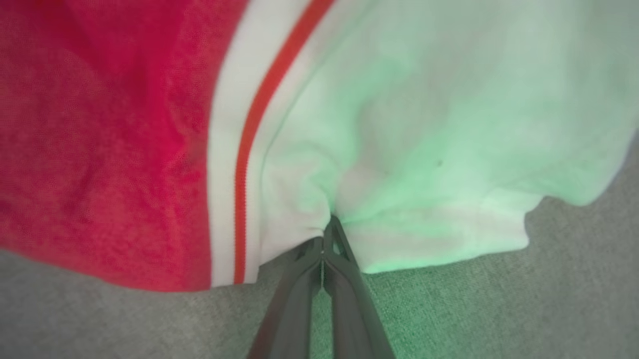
In this picture, how far from the camera is point (575, 243)?
A. 8 inches
B. 3 inches
C. 5 inches
=> C
what is distance between point (578, 344) and point (49, 286)
A. 10 inches
B. 28 inches
C. 16 inches
=> A
What's the z-distance of point (589, 263) from the camera?
A. 5 inches
B. 16 inches
C. 9 inches
D. 3 inches
=> A
So how far away from us is point (577, 294) in this picture?
A. 3 inches
B. 5 inches
C. 1 inch
D. 2 inches
=> B
Quick one: depth of point (578, 344)?
A. 3 inches
B. 5 inches
=> B
Check whether the distance from the camera to point (49, 286) is below 2 inches.
A. Yes
B. No
=> B
how far away is point (439, 318) from the camera in this shot
A. 3 inches
B. 4 inches
=> B
